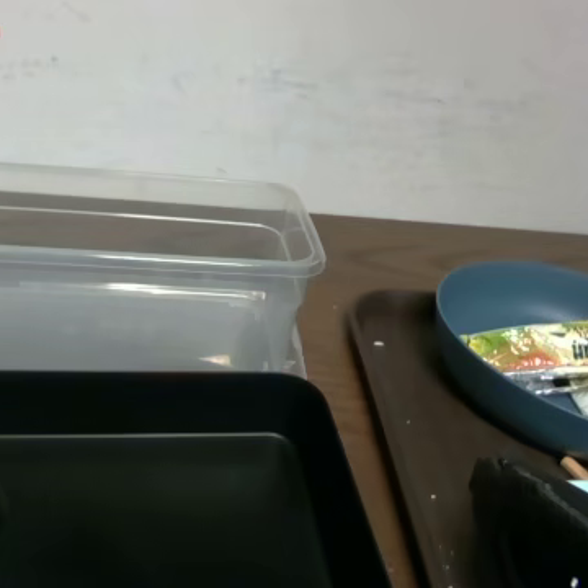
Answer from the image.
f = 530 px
Prompt: Judging by the camera image, is 'the gripper is not to the left of the wrapper near (567, 350)' false or true? Format: JSON
Response: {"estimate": "false"}

Prompt: If the hand sits mid-frame, which side of it, left or right, has more room to spare because of the wrapper near (567, 350)? Format: JSON
Response: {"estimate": "left"}

